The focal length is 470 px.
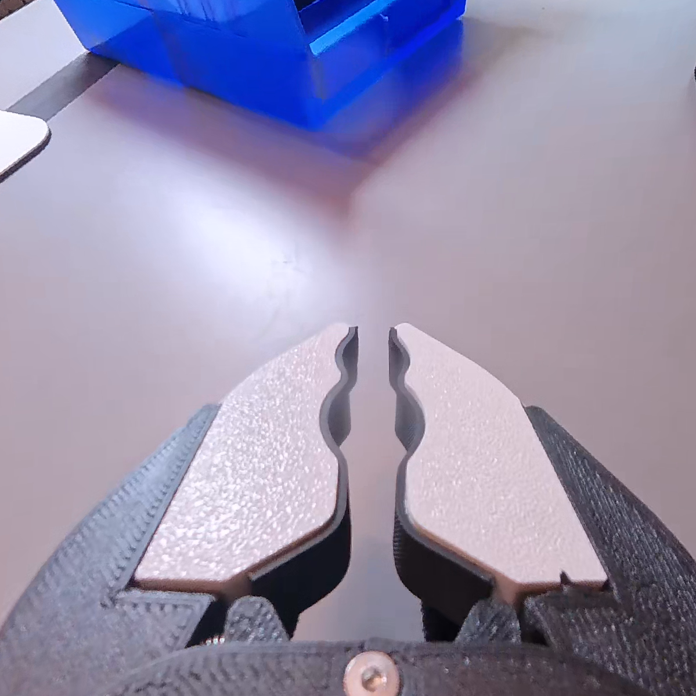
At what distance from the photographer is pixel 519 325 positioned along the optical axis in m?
0.203

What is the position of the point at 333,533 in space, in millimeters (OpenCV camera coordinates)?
(-2, 28, 70)

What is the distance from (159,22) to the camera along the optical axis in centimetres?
32.2

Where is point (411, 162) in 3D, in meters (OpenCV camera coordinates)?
(0.039, -0.110, 0.281)

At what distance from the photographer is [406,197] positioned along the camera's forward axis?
263 millimetres

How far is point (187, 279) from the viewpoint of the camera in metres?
0.248

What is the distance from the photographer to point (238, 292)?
0.238 meters

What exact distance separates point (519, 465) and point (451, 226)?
7.37 inches

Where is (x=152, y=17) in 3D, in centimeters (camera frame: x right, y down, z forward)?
(-12.7, -21.6, 32.2)

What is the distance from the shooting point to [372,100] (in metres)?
0.326

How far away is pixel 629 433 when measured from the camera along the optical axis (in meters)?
0.168

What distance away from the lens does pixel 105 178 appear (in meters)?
0.311

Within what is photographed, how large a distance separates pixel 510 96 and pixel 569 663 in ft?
1.107

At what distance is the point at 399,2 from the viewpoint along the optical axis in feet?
0.943
